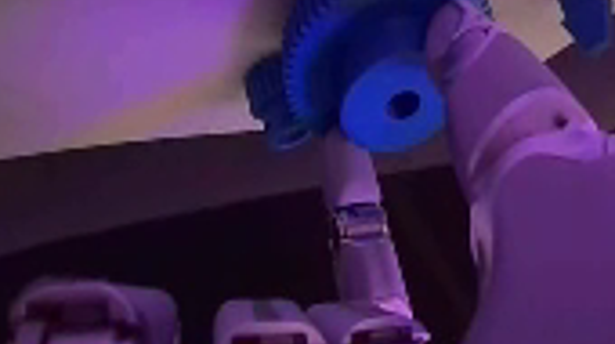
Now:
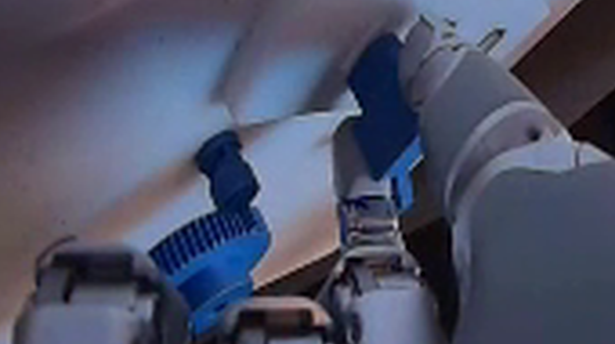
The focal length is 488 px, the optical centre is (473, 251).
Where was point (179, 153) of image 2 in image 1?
out of view
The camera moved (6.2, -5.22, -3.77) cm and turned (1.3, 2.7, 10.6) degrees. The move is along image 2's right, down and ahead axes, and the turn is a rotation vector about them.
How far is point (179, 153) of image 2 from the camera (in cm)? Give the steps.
In image 1: out of view, so can't triangulate
Depth ≈ 11.5 cm
